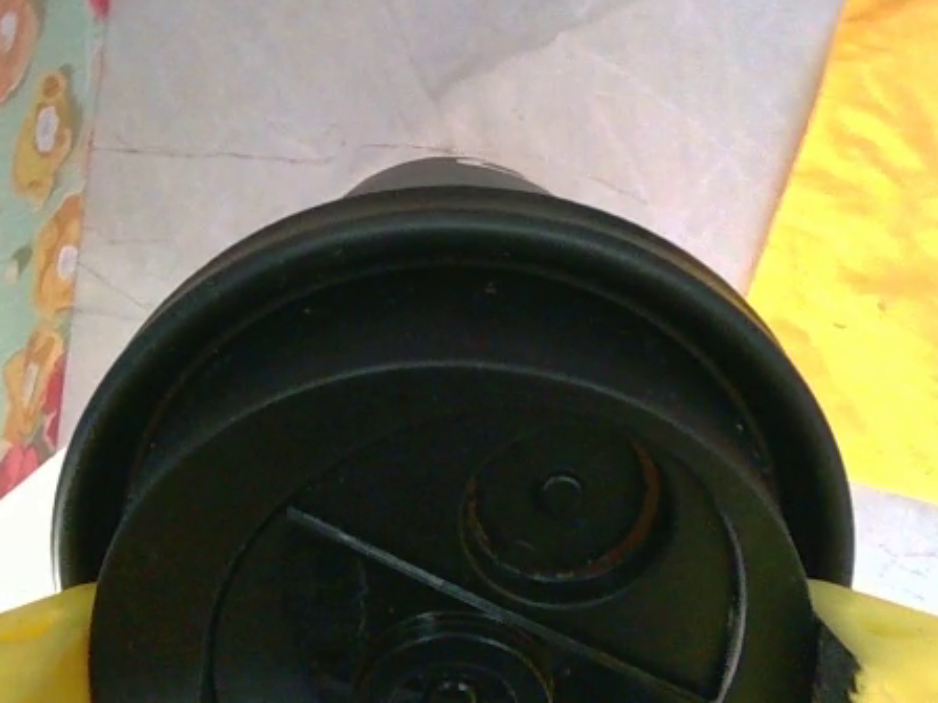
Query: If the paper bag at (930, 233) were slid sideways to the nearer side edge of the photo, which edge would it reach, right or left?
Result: right
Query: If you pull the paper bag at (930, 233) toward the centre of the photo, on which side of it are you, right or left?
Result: left
